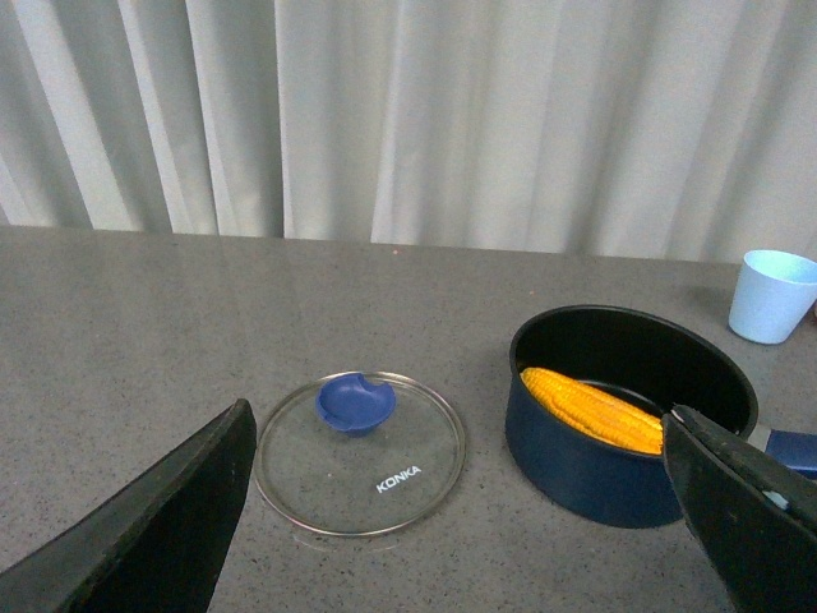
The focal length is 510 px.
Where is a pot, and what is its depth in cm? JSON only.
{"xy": [601, 473], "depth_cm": 32.5}
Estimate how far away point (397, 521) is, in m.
0.35
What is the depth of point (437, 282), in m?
0.65
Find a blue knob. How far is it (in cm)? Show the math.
Location: (356, 402)
Endpoints: (319, 390), (389, 417)
Size in the image = √((389 − 319)² + (417 − 390)²) = 75 px
Physical size ≈ 5.8 cm
Distance from the camera = focal length × physical size ÷ size in the image = 510 × 5.8 ÷ 75 = 39.4 cm
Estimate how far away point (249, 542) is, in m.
0.34
